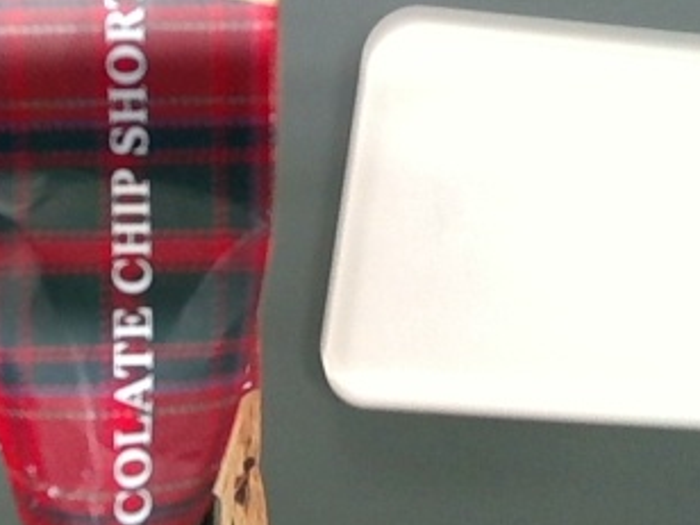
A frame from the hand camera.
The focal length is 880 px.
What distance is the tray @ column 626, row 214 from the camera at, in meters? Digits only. 0.590
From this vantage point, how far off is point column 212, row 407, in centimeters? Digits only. 9.0
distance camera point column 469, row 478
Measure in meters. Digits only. 0.625
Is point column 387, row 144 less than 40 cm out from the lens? No.
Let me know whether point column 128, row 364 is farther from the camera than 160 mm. No.
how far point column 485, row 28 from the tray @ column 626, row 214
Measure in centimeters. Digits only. 15.3
